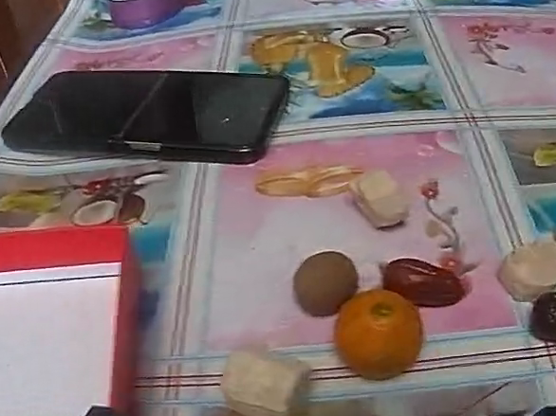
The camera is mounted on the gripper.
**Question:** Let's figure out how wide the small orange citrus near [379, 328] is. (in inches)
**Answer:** 1.2

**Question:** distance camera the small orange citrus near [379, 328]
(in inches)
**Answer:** 7.7

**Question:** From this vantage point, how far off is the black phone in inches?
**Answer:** 12.4

